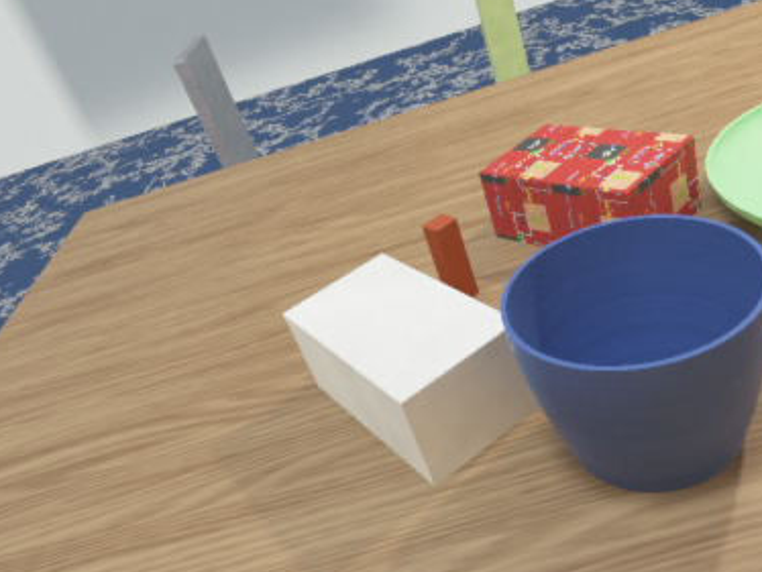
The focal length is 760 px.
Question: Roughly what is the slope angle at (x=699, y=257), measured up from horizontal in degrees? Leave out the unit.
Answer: 85

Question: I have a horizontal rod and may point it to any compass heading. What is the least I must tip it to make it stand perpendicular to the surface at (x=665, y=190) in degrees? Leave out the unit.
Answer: 0

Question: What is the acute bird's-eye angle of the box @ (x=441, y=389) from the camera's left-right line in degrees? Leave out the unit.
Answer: 58

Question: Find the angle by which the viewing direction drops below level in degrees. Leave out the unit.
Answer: 29

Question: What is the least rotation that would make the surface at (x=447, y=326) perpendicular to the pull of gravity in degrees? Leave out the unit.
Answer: 0

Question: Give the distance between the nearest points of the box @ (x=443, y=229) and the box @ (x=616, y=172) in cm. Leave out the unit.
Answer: 7

